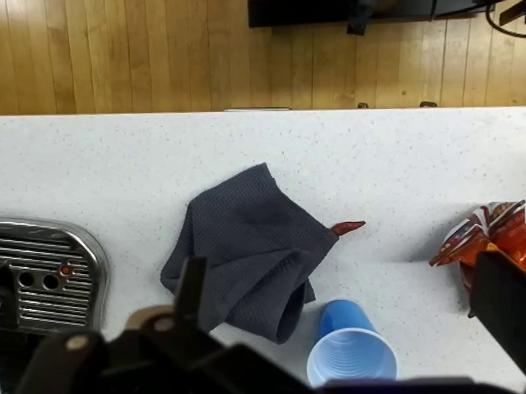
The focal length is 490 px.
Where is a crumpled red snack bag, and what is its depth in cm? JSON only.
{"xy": [520, 244], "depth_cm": 50.1}
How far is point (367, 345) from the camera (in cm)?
49.8
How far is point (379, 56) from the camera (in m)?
1.330
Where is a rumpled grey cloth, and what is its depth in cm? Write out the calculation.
Location: (255, 231)
Edge pixels: (186, 212), (314, 295)
Apparent size = sqrt((314 - 186)^2 + (295 - 212)^2) = 153 px
True size: about 18.3 cm
Distance = focal length * true size / apparent size = 490 * 18.3 / 153 = 58.6 cm
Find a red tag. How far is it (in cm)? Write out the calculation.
Location: (348, 229)
Edge pixels: (331, 232), (364, 221)
Apparent size = sqrt((364 - 331)^2 + (232 - 221)^2) = 35 px
True size: about 3.9 cm
Distance = focal length * true size / apparent size = 490 * 3.9 / 35 = 54.6 cm
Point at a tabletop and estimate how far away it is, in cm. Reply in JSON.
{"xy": [84, 151], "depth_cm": 59.1}
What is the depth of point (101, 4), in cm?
137.8
